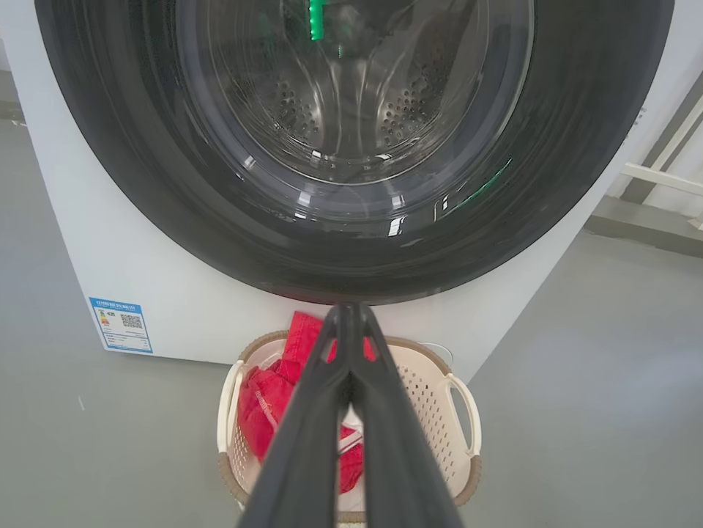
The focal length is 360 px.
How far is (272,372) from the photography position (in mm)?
487

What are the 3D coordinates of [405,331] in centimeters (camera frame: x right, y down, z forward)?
(8.3, 10.2, 53.3)

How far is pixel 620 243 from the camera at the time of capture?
1402 mm

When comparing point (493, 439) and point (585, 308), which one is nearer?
point (493, 439)

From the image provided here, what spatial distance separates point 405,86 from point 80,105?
292 millimetres

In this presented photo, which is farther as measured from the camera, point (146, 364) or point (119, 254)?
point (146, 364)

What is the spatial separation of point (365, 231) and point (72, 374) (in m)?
0.524

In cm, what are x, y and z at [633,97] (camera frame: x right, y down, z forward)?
(23.7, -14.0, 29.6)

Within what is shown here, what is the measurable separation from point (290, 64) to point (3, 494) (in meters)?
0.612

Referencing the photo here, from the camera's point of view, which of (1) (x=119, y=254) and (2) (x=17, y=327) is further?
(2) (x=17, y=327)

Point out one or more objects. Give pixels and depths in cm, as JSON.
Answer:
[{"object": "perforated steel drum", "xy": [408, 110], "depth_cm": 36.9}]

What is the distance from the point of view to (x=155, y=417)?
521 mm

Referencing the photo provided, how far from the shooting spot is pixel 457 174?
15.36 inches

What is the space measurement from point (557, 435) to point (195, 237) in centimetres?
69.8

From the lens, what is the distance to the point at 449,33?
324 mm

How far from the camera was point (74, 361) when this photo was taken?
1.841 feet

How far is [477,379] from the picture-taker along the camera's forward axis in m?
0.704

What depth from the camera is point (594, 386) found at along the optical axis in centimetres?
75.6
